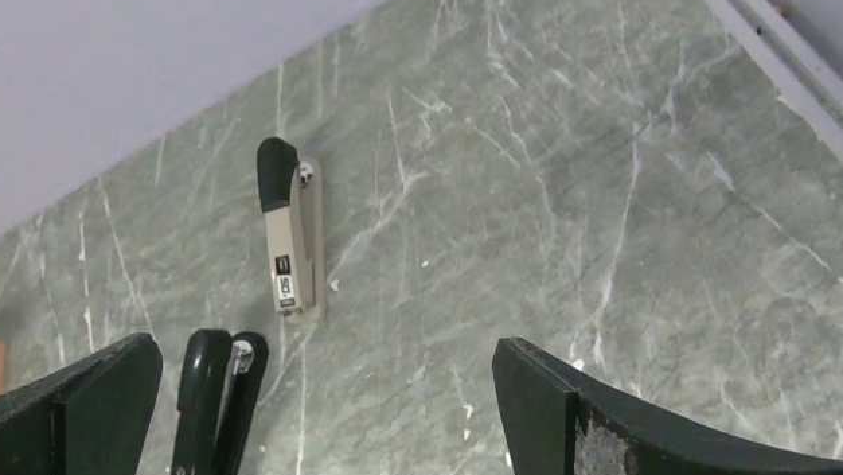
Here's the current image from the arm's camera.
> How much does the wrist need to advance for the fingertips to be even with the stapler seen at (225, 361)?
Around 15.5 centimetres forward.
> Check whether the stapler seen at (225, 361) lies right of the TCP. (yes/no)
No
